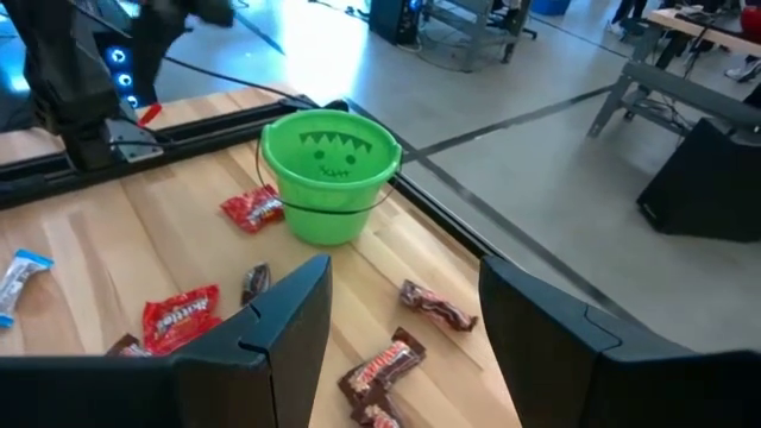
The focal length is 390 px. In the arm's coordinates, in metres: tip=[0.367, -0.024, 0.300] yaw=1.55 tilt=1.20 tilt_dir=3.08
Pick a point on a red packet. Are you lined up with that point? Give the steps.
Red packet: at (178, 319)
Where the gripper would land, going straight down: below the picture
Gap right in the picture ~ -0.189 m
Gap up in the picture ~ 0.152 m
Picture right, in the arm's axes = (cos(yaw), sin(yaw)) = (cos(1.55), sin(1.55)) = (0.021, 1.000)
Picture up, in the arm's axes = (-sin(yaw), cos(yaw)) = (-1.000, 0.021)
Move = gap right * picture right + gap up * picture up = -0.189 * (0.021, 1.000) + 0.152 * (-1.000, 0.021) = (-0.156, -0.186) m
New position = tip + move = (0.367, -0.024) + (-0.156, -0.186) = (0.211, -0.210) m
Distance to move = sqrt((-0.156)**2 + (-0.186)**2) = 0.243 m
Lined up (within 0.02 m)? 0.243 >= 0.02, so no
